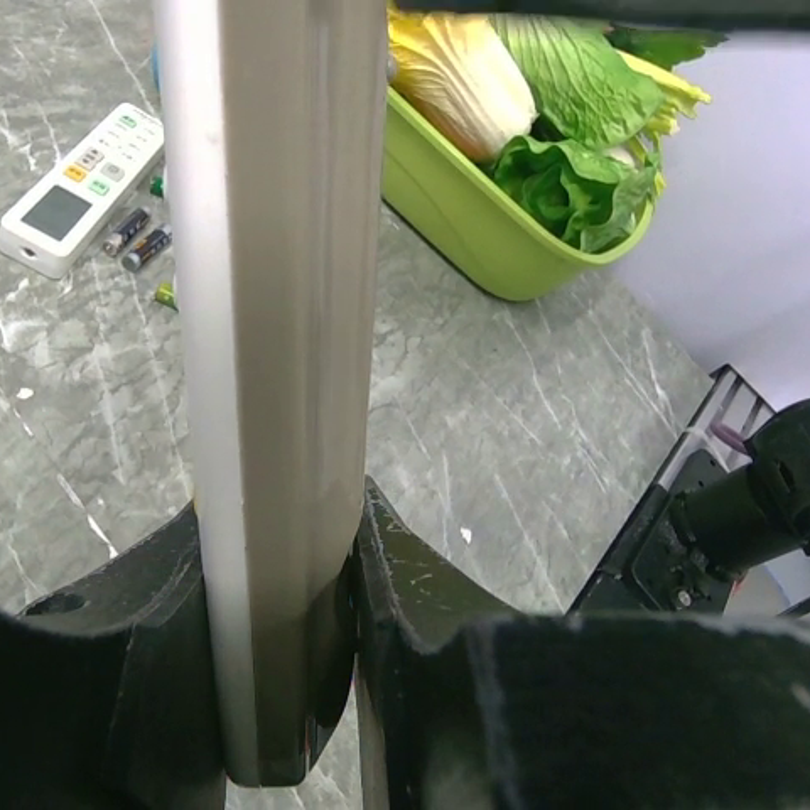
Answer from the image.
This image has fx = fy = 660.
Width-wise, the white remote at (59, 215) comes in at 3.9 centimetres.
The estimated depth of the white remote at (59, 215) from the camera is 33.8 centimetres.
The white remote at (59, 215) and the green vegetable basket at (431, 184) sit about 27.3 centimetres from each other.
